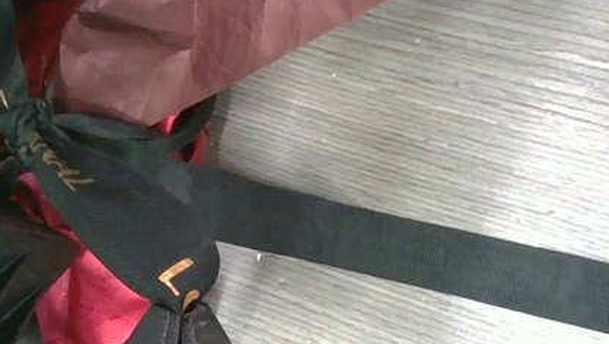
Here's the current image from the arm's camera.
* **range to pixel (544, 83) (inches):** 10.0
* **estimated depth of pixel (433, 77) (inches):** 10.2
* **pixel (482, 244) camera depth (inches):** 10.0
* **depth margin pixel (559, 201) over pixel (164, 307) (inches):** 4.4
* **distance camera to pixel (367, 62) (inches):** 10.3
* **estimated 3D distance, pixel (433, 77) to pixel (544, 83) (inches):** 1.5
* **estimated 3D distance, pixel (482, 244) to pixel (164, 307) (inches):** 5.9
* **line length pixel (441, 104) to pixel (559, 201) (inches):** 2.2
